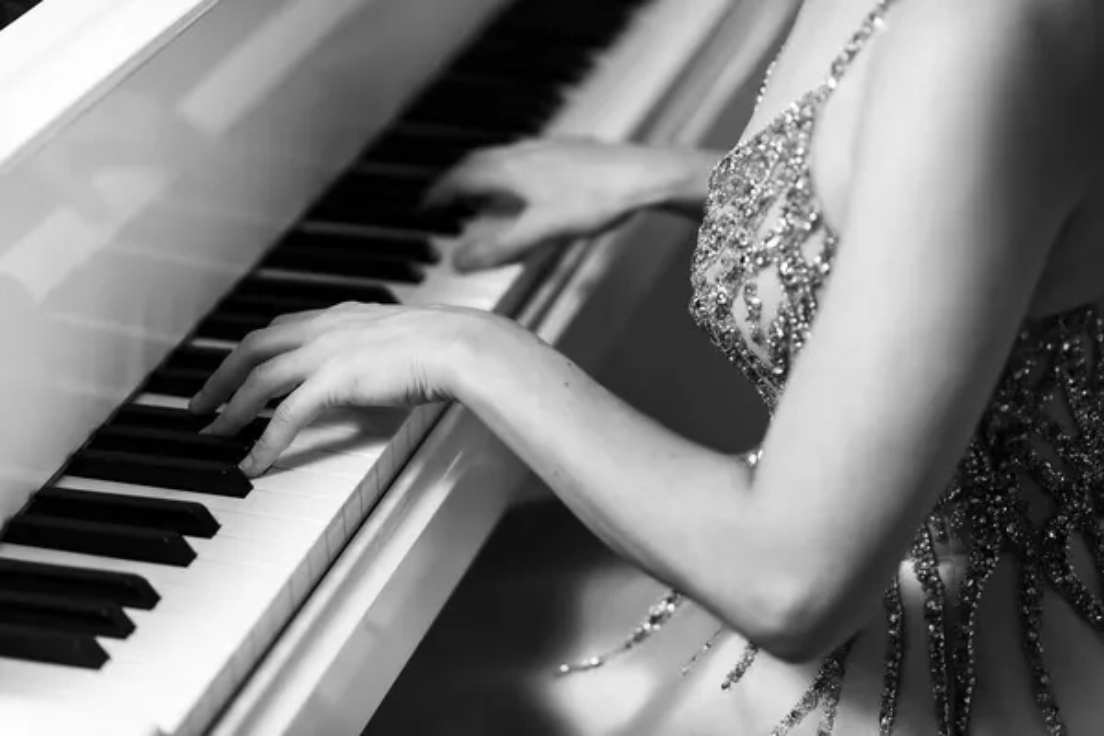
(1) how far is the black piano key at [126, 510] from the white piano key at [227, 505] in real life
[metres] Answer in JSON.
Solution: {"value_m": 0.05}
(2) how far is point [464, 381] from point [852, 466] in real life
[metres] Answer in JSON.
Solution: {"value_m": 0.22}
(3) how far is point [210, 490] from point [781, 208] in real life
[metres] Answer in JSON.
Solution: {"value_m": 0.31}
(4) distance from camera to the white piano key at [227, 505] (metres)? Answer in JSON.
Solution: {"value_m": 1.22}
